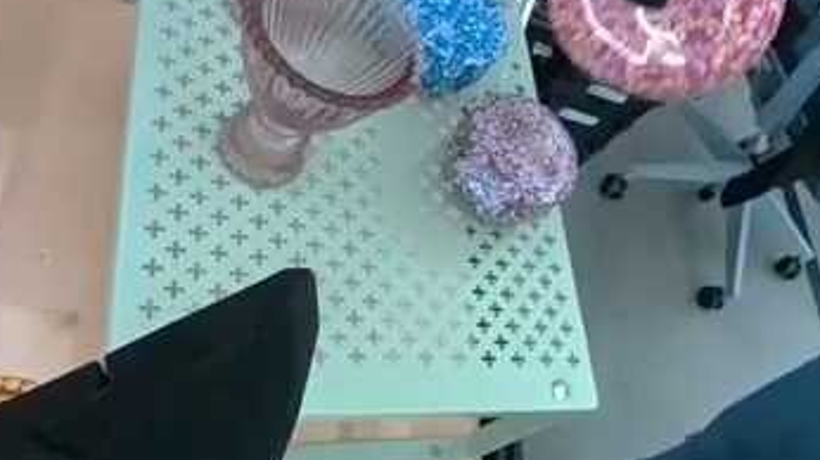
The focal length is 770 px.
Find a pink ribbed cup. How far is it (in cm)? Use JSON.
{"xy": [323, 22], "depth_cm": 27.8}
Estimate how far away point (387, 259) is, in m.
0.34
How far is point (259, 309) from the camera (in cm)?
8.9
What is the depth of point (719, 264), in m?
2.02
